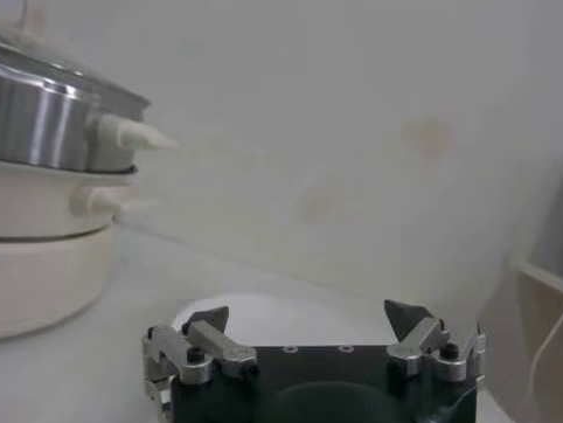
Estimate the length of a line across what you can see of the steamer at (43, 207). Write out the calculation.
True size ≈ 22.2 cm
Opposite edges: (43, 51), (43, 327)
Size in the image = 327 - 51 = 276 px
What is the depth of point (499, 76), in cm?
69.4
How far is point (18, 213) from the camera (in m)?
0.279
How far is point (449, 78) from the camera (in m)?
0.693
